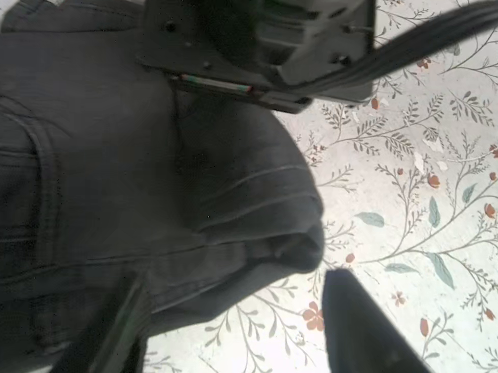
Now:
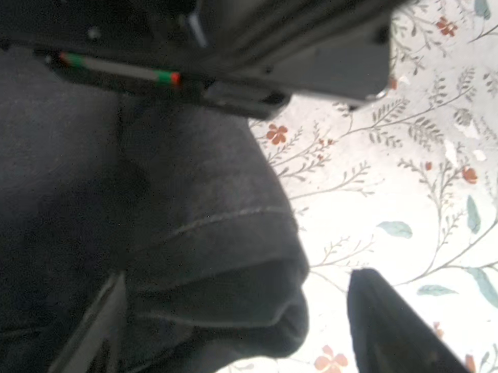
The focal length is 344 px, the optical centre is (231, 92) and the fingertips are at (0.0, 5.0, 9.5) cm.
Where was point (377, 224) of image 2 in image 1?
[356, 214]
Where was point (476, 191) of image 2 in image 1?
[438, 194]
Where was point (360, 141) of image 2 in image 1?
[346, 149]
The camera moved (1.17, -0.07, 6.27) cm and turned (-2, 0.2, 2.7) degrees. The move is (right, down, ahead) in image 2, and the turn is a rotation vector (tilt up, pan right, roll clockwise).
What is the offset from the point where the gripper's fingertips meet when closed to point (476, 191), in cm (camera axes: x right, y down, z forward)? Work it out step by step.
Match in image 1: (438, 194)
Lens distortion: small
Without the rotation = (438, 194) rotated by (2, -0.2, -2.7) degrees = (439, 171)
Shift in x = 439 - 476 = -37 px
Pixels from centre = 439 - 231 = 208 px
Depth = (focal length × move right - pixels from centre × move ahead) / shift = (344 × 1.17 - 208 × 6.27) / (-37) = (402.48 - 1304.16) / (-37) = -901.68 / (-37) = 24.4 cm
Right of the camera ≈ 17.4 cm
Down from the camera ≈ 6.6 cm
Offset = (right, down, depth) - fingertips = (17.4, 6.6, 24.4) - (0.0, 5.0, 9.5) = (17.4, 1.6, 14.9) cm
Between the fingers? no
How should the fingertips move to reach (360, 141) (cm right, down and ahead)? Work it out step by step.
Match in image 1: (346, 149)
Lens distortion: small
Without the rotation = (346, 149) rotated by (2, -0.2, -2.7) degrees = (346, 131)
Shift in x = 346 - 360 = -14 px
Pixels from centre = 346 - 231 = 115 px
Depth = (focal length × move right - pixels from centre × move ahead) / shift = (344 × 1.17 - 115 × 6.27) / (-14) = (402.48 - 721.05) / (-14) = -318.57 / (-14) = 22.8 cm
Right of the camera ≈ 8.6 cm
Down from the camera ≈ 3.1 cm
Offset = (right, down, depth) - fingertips = (8.6, 3.1, 22.8) - (0.0, 5.0, 9.5) = (8.6, -1.9, 13.3) cm
Between the fingers? no
